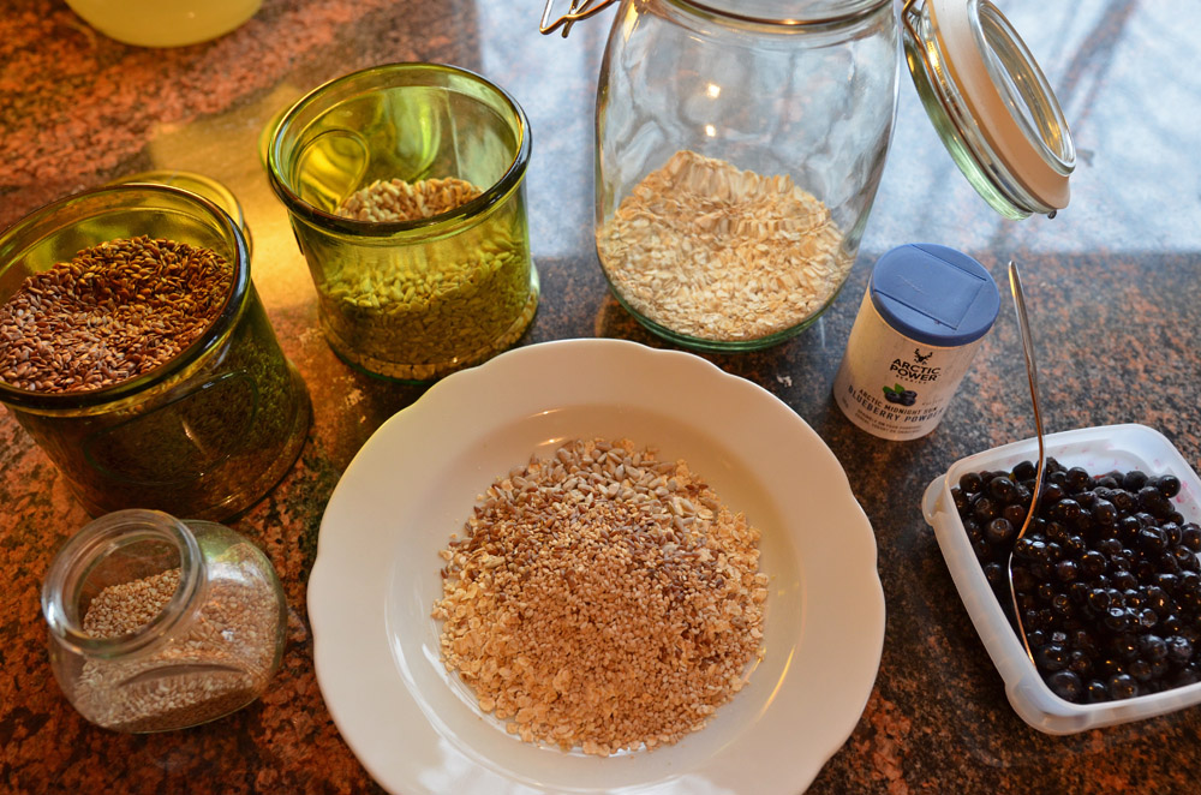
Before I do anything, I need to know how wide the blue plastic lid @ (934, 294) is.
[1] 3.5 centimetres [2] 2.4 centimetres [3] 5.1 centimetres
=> [3] 5.1 centimetres
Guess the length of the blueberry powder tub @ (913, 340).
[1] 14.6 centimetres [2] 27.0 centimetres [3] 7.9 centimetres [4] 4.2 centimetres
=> [3] 7.9 centimetres
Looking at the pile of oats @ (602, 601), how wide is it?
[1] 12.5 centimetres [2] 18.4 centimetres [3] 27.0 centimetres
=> [1] 12.5 centimetres
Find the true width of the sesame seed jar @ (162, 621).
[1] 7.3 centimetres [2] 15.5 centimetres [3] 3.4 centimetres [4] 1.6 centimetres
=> [1] 7.3 centimetres
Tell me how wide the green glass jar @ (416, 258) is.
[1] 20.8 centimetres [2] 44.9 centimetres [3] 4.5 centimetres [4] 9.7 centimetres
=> [4] 9.7 centimetres
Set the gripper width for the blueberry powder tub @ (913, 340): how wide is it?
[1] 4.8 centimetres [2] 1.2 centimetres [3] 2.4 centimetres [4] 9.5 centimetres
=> [1] 4.8 centimetres
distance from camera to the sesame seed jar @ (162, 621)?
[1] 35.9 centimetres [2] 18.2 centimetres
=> [1] 35.9 centimetres
